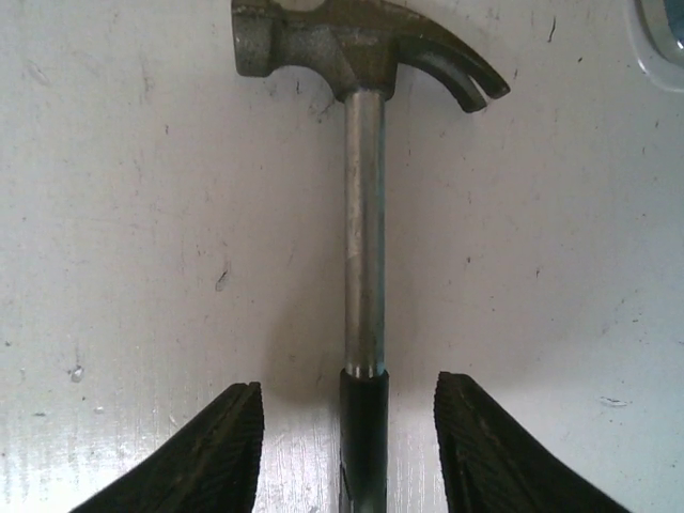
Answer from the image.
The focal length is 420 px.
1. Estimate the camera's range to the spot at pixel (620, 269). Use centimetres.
Maybe 13 cm.
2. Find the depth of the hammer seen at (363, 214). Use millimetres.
I'd say 100 mm.
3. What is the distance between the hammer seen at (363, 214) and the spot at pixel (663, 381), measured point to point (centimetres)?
Roughly 12 cm.
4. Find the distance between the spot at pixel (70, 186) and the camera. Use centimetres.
About 9 cm.
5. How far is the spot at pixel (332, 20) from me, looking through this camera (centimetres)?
Looks like 9 cm.
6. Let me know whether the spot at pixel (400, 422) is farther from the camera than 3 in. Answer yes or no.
yes
